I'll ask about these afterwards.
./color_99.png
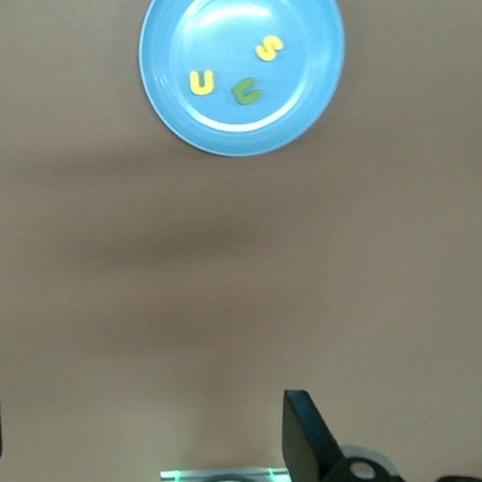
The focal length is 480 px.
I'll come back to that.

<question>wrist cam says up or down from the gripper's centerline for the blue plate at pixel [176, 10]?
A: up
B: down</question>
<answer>A: up</answer>
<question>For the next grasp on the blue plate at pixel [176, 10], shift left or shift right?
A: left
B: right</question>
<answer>B: right</answer>
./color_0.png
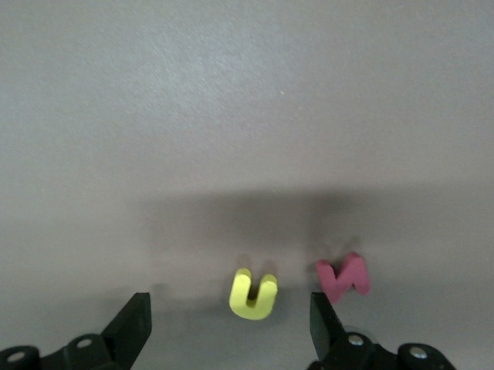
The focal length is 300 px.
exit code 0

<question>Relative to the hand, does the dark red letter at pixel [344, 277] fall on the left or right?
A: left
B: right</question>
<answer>B: right</answer>
